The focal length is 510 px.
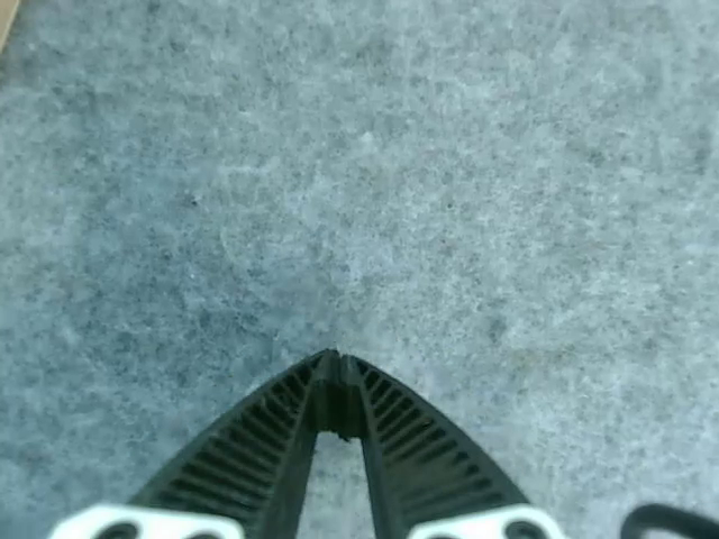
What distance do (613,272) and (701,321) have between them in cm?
2.7

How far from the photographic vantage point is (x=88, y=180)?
14.0 cm

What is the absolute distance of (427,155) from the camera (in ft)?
0.467

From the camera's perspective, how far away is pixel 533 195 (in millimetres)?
141

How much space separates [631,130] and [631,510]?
103mm

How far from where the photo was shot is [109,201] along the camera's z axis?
0.139 m

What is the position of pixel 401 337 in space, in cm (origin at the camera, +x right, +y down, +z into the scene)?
(0.8, 1.8, 13.5)

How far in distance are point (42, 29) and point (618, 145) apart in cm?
16.9

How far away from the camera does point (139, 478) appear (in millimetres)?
129

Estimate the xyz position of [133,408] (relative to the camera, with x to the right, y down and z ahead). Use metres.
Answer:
(-0.062, 0.036, 0.131)

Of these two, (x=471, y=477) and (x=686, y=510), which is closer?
(x=471, y=477)

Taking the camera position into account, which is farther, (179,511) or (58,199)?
(58,199)

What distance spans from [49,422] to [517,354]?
4.83 inches

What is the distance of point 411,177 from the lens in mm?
141

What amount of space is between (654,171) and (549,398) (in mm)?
70

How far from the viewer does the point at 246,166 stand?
141 millimetres

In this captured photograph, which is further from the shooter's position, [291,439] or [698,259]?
[698,259]

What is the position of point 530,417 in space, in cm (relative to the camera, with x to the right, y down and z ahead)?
(4.1, 3.9, 13.3)

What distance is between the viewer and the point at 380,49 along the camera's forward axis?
14.6 cm

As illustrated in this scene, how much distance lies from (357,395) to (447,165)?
7.0 cm

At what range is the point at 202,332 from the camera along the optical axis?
0.440ft
